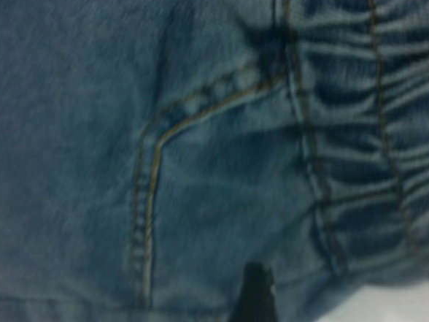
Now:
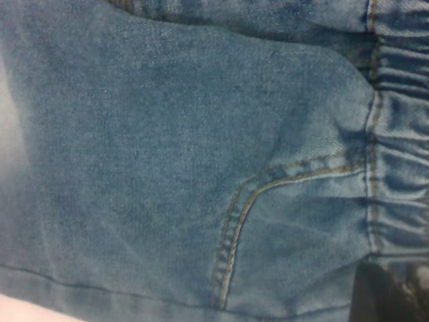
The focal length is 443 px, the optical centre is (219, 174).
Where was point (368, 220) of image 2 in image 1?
[305, 156]
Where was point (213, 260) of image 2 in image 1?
[126, 247]
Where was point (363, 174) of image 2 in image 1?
[286, 90]
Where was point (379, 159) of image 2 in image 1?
[304, 63]
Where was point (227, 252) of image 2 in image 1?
[142, 233]
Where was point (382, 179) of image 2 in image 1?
[313, 92]
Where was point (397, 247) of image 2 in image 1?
[350, 187]
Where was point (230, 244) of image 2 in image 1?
[143, 222]
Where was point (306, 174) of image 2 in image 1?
[212, 105]
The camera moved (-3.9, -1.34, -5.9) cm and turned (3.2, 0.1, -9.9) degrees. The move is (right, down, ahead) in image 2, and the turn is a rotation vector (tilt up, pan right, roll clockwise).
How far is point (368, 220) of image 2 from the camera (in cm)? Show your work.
Match in image 1: (305, 156)
Lens distortion: small
Corrected for the turn = (305, 156) rotated by (-3.2, -0.1, 9.9) degrees = (304, 196)
Shift in x = 304 − 368 = -64 px
Pixels from centre = 304 − 219 = 85 px
Depth = (focal length × move right − pixels from centre × move ahead) / shift = (443 × (-3.9) − 85 × (-5.9)) / (-64) = (-1727.7 − (-501.5)) / (-64) = -1226.2 / (-64) = 19.2 cm
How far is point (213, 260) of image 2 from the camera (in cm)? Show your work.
Match in image 1: (126, 247)
Lens distortion: small
Corrected for the turn = (126, 247) rotated by (-3.2, -0.1, 9.9) degrees = (111, 255)
Shift in x = 111 − 213 = -102 px
Pixels from centre = 111 − 219 = -108 px
Depth = (focal length × move right − pixels from centre × move ahead) / shift = (443 × (-3.9) − (-108) × (-5.9)) / (-102) = (-1727.7 − 637.2) / (-102) = -2364.9 / (-102) = 23.2 cm
